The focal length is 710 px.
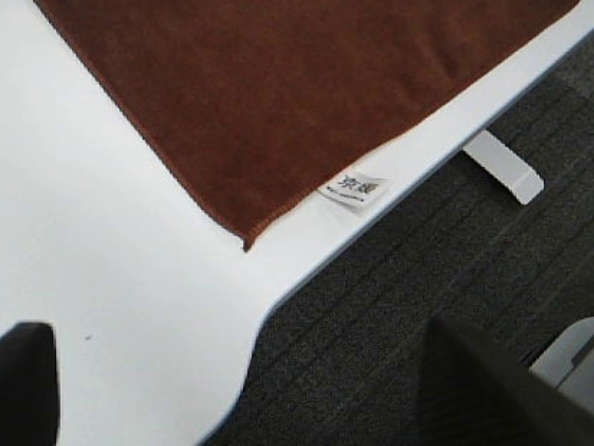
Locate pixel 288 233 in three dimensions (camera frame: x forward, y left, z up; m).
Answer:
(0.381, 0.005, -0.006)

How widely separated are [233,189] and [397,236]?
2.798 ft

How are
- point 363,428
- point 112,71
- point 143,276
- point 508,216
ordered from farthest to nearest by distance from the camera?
point 508,216 > point 363,428 > point 112,71 > point 143,276

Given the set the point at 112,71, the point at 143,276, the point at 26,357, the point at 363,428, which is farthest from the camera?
the point at 363,428

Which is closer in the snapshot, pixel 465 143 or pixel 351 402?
pixel 465 143

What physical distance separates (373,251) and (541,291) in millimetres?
279

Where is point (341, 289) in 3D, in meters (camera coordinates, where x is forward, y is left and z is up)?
(1.162, -0.071, -0.107)

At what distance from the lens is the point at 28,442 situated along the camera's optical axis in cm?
10.2

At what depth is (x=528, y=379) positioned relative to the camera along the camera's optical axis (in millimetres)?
101

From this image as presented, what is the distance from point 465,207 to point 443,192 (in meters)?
0.045

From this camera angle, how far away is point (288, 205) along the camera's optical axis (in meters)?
0.381

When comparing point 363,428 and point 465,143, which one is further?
point 363,428

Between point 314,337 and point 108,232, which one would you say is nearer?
point 108,232

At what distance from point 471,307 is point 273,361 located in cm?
33.4

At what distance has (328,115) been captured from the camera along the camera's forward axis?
41.2 cm

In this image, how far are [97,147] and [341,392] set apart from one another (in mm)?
790

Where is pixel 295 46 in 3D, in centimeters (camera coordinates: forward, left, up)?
(43.0, 0.1, 10.8)

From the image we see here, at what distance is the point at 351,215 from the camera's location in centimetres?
38.9

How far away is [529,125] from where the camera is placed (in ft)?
4.398

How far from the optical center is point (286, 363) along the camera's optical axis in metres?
1.102

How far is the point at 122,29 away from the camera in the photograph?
421 millimetres

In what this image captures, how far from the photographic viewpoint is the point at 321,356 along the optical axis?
1.114 meters
